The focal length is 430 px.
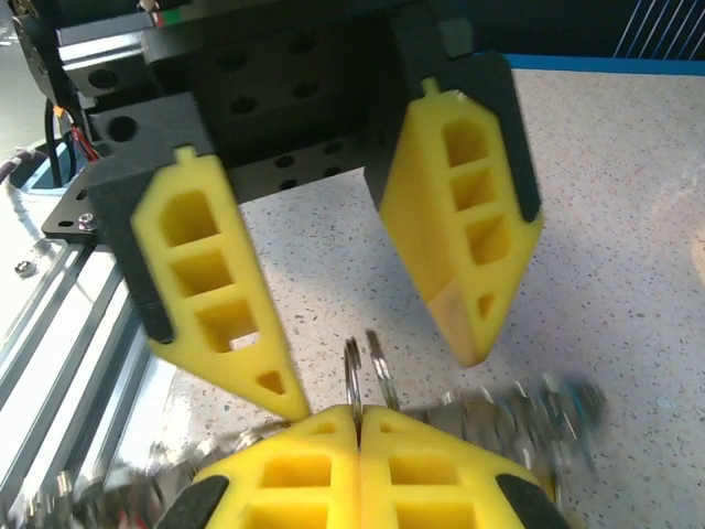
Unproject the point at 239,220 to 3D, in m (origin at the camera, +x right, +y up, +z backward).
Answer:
(-0.024, 0.010, -0.090)

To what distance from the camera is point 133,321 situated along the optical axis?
0.27m

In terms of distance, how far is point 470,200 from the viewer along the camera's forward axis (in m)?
0.11

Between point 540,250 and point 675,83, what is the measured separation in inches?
16.12

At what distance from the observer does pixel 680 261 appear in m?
0.32

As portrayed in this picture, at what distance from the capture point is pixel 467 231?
0.10 m

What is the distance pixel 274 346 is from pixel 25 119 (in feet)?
1.62

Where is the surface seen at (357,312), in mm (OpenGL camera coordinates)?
(2, -28, -281)

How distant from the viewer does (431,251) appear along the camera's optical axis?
0.11 m

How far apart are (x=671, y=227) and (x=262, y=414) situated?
35.0 centimetres

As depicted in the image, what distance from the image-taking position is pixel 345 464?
6.7cm

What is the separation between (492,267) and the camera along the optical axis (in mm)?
101

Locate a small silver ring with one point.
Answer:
[355, 376]

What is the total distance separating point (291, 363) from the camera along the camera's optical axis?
0.310 feet

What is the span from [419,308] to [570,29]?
1.750ft

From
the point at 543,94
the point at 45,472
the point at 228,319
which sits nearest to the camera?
the point at 228,319

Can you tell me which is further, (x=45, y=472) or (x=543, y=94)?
(x=543, y=94)
